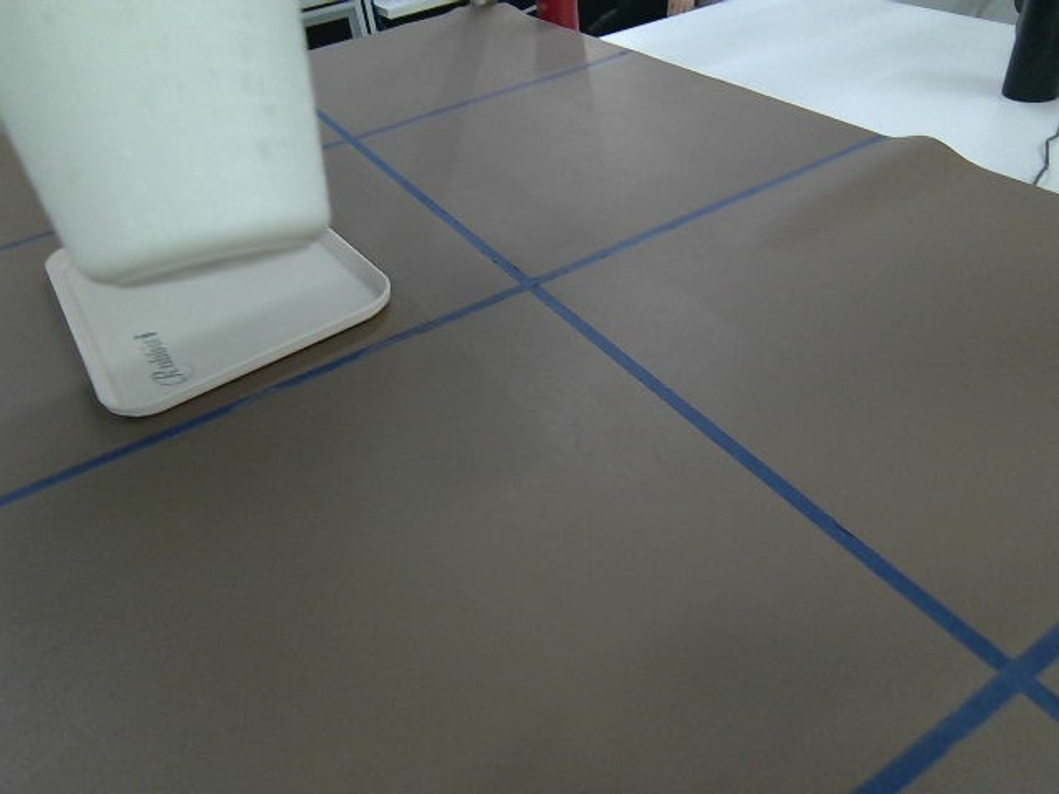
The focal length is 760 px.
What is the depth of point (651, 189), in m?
0.698
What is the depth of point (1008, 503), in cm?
38.7
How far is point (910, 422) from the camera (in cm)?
43.8
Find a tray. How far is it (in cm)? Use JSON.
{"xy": [267, 316], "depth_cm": 59.9}
